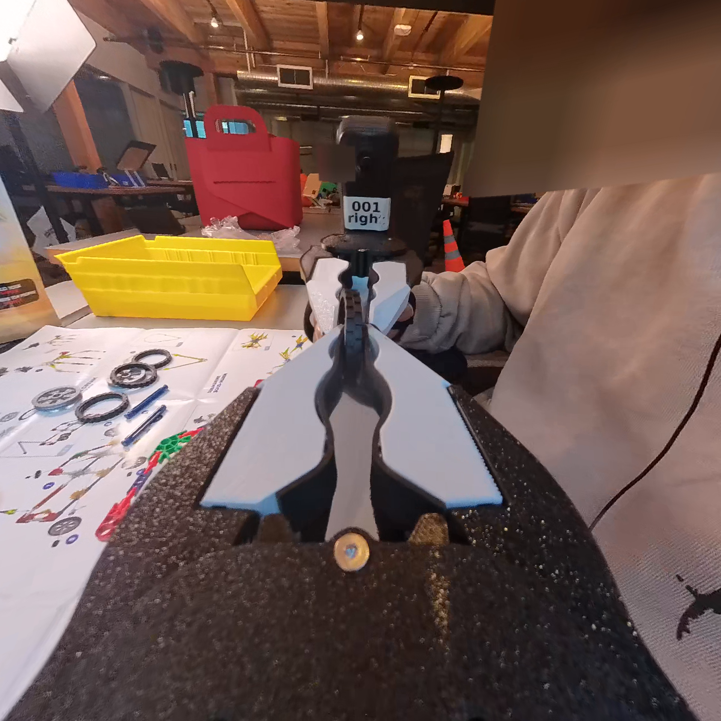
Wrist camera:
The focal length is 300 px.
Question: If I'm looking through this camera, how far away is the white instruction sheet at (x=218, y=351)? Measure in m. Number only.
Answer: 0.434

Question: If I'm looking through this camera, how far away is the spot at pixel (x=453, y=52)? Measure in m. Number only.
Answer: 4.705

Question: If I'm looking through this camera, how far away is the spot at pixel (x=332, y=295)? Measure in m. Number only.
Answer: 0.179

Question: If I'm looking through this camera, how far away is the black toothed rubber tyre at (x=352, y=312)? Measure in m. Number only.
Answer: 0.133

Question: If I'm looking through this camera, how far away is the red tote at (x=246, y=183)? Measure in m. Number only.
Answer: 0.936

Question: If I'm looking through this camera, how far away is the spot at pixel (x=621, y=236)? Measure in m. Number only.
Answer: 0.211

